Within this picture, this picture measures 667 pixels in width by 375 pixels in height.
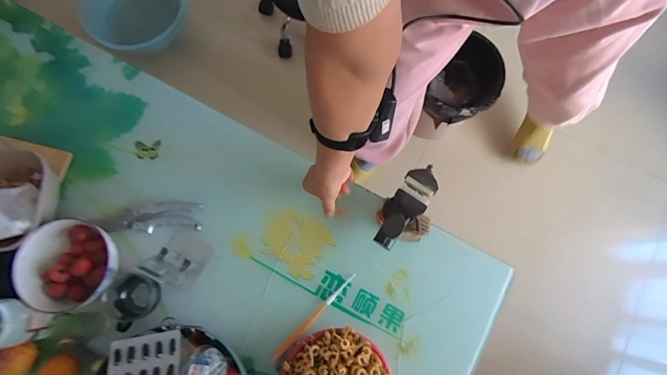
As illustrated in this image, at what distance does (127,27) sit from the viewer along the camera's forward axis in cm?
118.9

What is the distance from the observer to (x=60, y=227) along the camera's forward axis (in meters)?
0.607

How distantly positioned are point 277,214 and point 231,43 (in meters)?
0.835

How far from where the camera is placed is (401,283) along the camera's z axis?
0.663m

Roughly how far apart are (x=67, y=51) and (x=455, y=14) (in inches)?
30.41

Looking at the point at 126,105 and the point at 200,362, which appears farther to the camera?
the point at 126,105

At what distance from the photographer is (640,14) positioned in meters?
0.486

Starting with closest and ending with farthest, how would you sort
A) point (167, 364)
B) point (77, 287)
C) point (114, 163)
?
point (167, 364) → point (77, 287) → point (114, 163)

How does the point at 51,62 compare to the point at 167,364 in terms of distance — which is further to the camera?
the point at 51,62

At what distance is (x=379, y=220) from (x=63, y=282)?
553 mm

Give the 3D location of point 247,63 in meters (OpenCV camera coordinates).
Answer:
(-0.302, -0.436, 1.249)

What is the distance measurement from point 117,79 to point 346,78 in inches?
23.99

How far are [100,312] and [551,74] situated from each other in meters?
0.938

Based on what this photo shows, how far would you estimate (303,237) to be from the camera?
67.6cm

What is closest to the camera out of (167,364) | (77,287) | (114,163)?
(167,364)

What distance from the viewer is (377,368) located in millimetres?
554

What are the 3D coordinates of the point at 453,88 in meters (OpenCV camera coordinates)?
(0.367, -0.304, 1.086)

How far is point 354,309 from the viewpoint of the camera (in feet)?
2.102

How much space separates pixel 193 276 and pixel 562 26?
0.731 meters

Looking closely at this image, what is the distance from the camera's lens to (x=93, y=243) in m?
0.612

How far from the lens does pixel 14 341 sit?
55.0cm

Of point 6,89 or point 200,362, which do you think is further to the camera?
point 6,89

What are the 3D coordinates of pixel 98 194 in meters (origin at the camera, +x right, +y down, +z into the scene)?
(-0.442, 0.013, 0.668)
